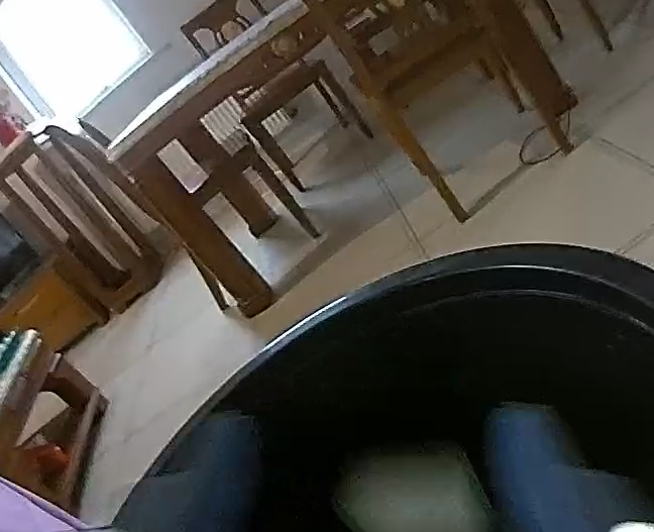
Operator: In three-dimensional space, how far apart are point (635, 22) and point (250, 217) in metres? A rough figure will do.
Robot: 1.8 m
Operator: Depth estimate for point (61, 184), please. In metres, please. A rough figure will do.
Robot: 3.2 m
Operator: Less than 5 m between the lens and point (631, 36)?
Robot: yes
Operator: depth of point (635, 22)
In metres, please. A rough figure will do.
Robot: 2.1 m
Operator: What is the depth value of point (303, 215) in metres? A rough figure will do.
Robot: 2.4 m
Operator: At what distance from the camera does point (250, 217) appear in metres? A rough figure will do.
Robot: 2.8 m
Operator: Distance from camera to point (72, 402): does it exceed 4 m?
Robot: no
